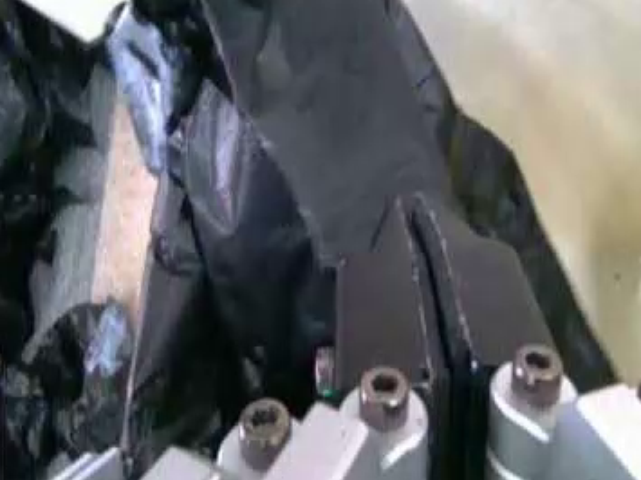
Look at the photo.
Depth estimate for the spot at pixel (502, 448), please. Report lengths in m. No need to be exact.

0.09

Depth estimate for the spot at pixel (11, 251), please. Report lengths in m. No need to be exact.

0.77

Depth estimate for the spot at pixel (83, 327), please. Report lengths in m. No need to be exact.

0.67

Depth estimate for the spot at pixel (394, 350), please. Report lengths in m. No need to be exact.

0.10

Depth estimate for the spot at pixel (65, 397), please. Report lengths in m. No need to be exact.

0.67

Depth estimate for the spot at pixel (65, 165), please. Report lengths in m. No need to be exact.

0.79

